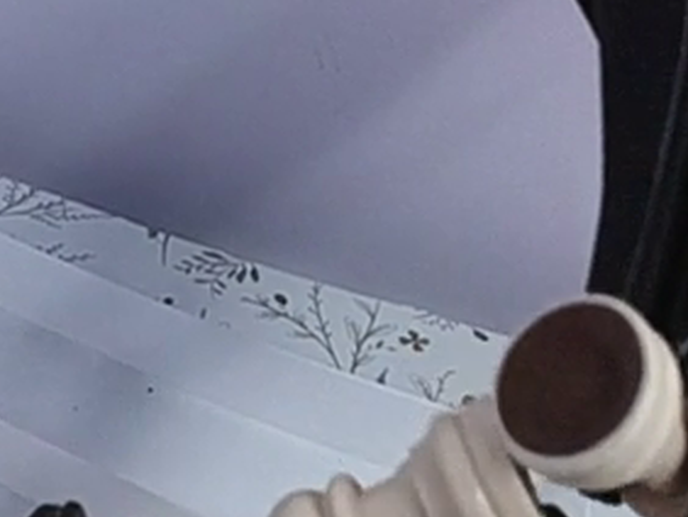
How far does pixel (125, 42) lie from the point of view of this shot? Answer in meters. No need to be exact. Digits only. 0.43
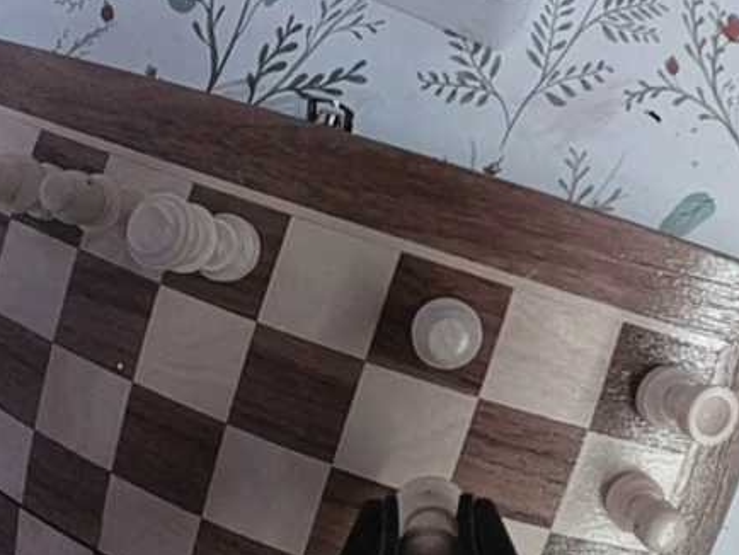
How far does pixel (521, 400) lie from the point of view of this shot? Answer in meters. No need to be exact. Digits only. 0.14
